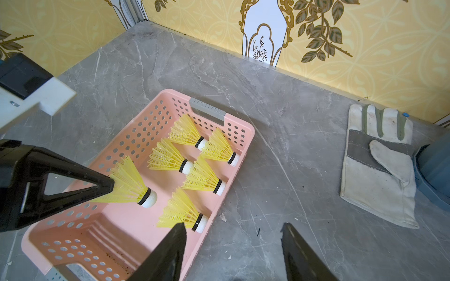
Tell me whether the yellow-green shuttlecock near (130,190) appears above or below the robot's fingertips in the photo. Above
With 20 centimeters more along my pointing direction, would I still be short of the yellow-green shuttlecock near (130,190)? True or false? False
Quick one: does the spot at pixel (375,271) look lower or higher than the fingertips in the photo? Lower
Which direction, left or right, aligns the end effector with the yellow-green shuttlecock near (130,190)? Left
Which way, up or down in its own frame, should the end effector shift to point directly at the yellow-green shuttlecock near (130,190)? Down
